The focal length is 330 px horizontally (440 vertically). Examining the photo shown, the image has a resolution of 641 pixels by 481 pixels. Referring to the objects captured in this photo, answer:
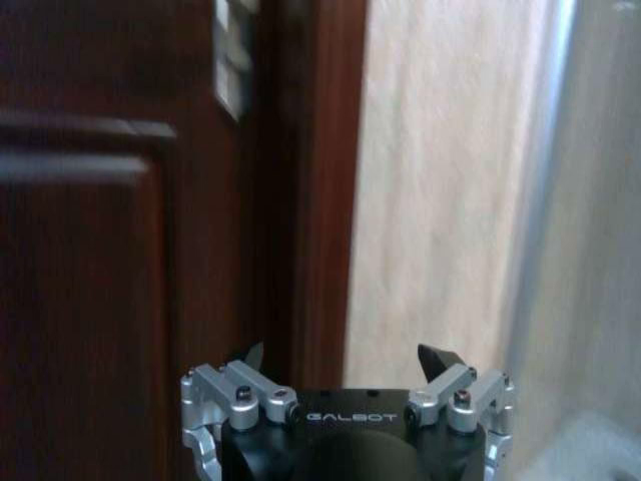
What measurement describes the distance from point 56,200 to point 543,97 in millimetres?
816

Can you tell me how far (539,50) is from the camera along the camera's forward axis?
650 mm

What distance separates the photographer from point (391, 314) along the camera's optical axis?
0.516 metres

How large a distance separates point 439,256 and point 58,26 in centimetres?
54.8

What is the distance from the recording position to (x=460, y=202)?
1.886 ft

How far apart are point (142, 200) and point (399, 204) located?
340 millimetres

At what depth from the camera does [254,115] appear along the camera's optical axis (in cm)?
43.5

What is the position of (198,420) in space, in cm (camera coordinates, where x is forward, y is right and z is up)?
(15.1, -5.9, -6.3)

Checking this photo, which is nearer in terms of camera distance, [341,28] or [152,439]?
[341,28]

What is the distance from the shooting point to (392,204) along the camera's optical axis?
0.477 metres

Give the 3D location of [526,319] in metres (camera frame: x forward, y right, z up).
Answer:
(0.712, 0.439, -0.128)

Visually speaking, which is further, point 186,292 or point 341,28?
point 186,292

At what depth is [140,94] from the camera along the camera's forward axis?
362mm

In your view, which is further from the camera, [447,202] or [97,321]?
[447,202]

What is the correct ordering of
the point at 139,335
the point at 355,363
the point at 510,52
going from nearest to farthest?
1. the point at 139,335
2. the point at 355,363
3. the point at 510,52

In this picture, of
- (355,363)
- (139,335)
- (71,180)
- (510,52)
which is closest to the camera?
(71,180)

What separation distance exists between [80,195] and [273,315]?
24.3cm

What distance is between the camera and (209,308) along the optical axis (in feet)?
1.467

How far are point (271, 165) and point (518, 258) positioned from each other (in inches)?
22.48

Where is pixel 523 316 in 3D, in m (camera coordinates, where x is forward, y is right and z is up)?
(0.712, 0.432, -0.123)

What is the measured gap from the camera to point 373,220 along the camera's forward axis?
0.461 m

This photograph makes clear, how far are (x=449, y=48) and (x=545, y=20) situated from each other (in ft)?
1.014

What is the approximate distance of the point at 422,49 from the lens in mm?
461
